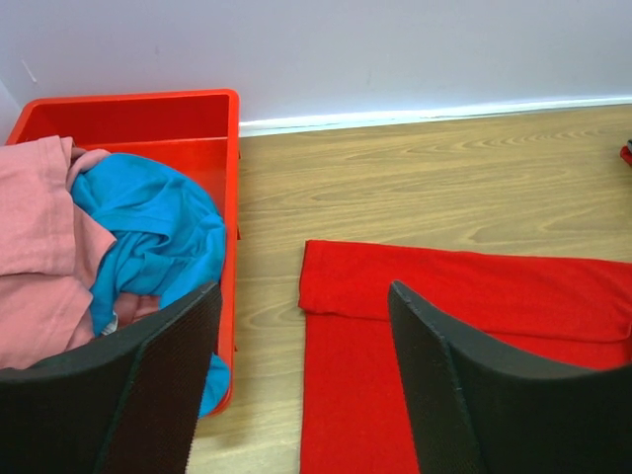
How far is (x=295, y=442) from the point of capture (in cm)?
37.0

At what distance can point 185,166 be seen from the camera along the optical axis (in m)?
0.57

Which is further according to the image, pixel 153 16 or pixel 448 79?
pixel 448 79

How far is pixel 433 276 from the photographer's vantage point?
0.47m

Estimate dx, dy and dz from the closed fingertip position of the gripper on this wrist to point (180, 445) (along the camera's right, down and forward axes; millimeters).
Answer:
(-32, 37, -44)

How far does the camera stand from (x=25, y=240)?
1.057 ft

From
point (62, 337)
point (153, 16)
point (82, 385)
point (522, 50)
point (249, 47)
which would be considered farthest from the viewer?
point (522, 50)

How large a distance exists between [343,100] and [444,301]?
0.36m

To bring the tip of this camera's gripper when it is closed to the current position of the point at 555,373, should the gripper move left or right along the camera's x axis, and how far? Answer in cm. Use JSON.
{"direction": "right", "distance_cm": 4.4}

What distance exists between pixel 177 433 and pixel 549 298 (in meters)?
0.47

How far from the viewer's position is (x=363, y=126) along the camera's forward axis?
2.072 feet

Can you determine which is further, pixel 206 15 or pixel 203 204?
pixel 206 15

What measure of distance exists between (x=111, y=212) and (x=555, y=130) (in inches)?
26.31

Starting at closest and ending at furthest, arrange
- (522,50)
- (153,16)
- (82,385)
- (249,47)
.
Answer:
(82,385) → (153,16) → (249,47) → (522,50)

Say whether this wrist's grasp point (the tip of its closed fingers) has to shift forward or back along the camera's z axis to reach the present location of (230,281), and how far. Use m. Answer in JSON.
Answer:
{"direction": "forward", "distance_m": 0.231}

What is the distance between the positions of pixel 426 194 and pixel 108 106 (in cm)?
46.9

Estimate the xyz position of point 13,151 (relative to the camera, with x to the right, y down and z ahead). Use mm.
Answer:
(-308, -91, 385)

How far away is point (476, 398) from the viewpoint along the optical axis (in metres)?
0.07

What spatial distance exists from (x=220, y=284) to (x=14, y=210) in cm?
18.9

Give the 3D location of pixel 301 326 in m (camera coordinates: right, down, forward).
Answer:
(-0.019, 0.096, 0.437)

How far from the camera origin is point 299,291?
1.482ft

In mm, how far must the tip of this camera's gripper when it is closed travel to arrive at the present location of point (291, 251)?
345

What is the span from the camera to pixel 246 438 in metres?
0.37

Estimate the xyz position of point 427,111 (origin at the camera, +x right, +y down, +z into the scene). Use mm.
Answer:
(185, -223, 658)

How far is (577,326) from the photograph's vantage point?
1.425 ft

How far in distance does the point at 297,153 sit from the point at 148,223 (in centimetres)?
28.1
